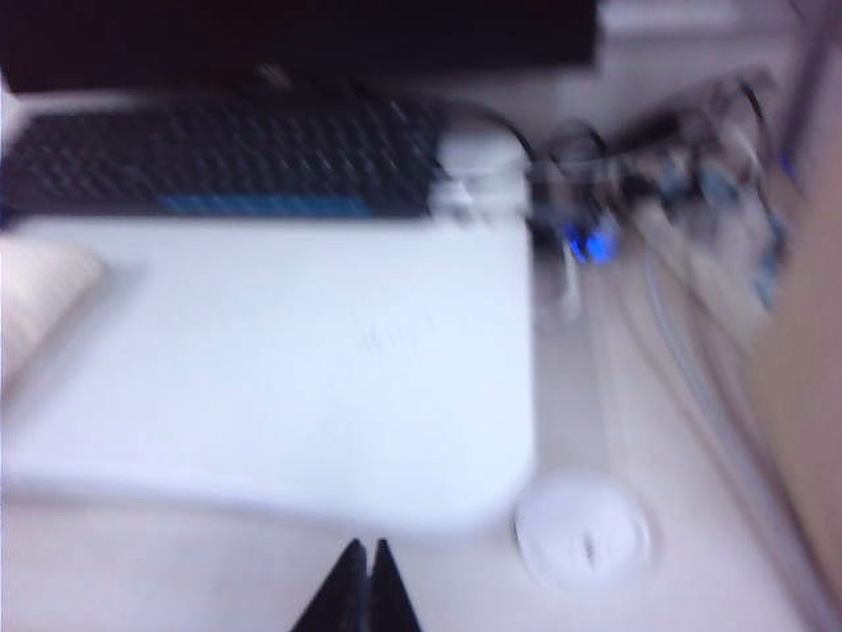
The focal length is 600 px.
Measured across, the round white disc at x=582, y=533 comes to 7 cm.
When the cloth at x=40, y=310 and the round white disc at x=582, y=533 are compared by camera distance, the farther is the cloth.
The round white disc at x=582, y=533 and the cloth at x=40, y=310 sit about 37 cm from each other.
